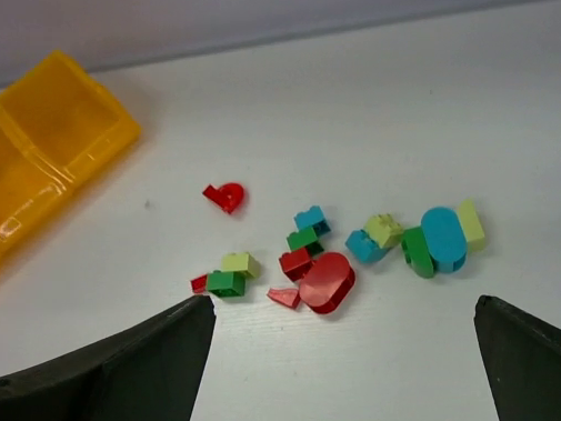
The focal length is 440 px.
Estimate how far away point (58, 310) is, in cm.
53.7
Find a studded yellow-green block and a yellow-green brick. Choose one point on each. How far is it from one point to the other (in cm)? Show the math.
Studded yellow-green block: pixel (468, 214), depth ≈ 44.2 cm
Yellow-green brick: pixel (236, 262), depth ≈ 47.7 cm
Offset across the image ≈ 24.8 cm
Depth offset = 47.7 − 44.2 = 3.5 cm
Total distance = √(offset across the image² + depth offset²) = √(24.8² + 3.5²) = 25.0 cm
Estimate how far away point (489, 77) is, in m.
0.54
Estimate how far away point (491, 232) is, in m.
0.46
